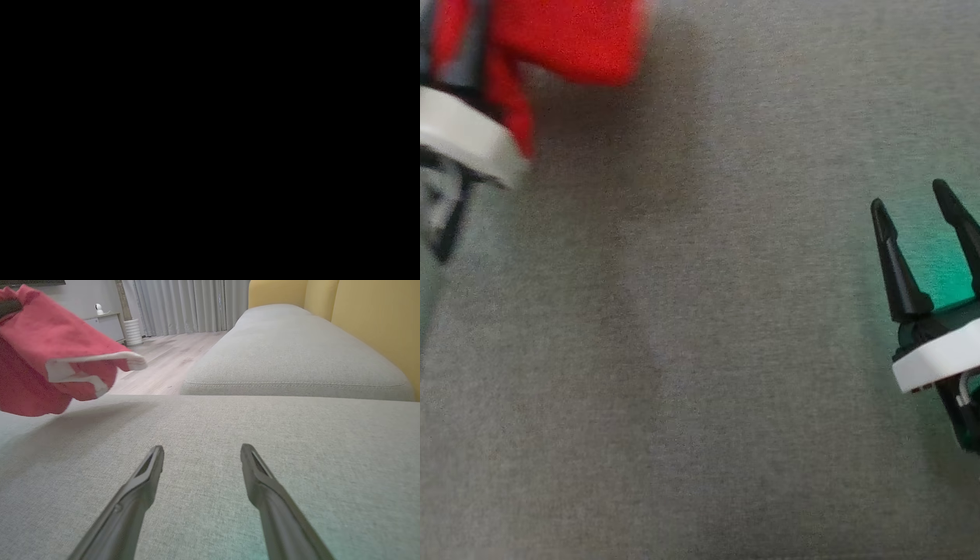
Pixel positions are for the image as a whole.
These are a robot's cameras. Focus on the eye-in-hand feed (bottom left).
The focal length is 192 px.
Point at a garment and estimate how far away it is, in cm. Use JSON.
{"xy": [28, 357], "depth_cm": 20.1}
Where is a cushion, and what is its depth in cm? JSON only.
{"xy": [299, 435], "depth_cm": 19.8}
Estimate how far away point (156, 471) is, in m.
0.093
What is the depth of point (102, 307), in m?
2.689
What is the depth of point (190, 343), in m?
2.617
